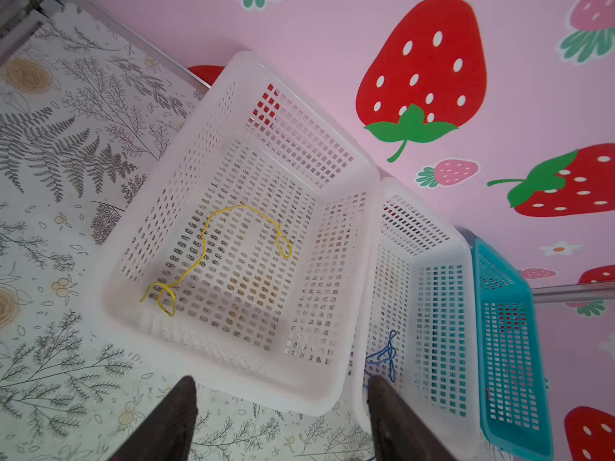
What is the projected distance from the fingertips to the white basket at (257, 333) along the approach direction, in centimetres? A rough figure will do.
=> Around 20 cm forward.
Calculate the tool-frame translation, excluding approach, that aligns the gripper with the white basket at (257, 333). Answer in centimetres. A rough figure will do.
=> Shift 3 cm left and 17 cm down.
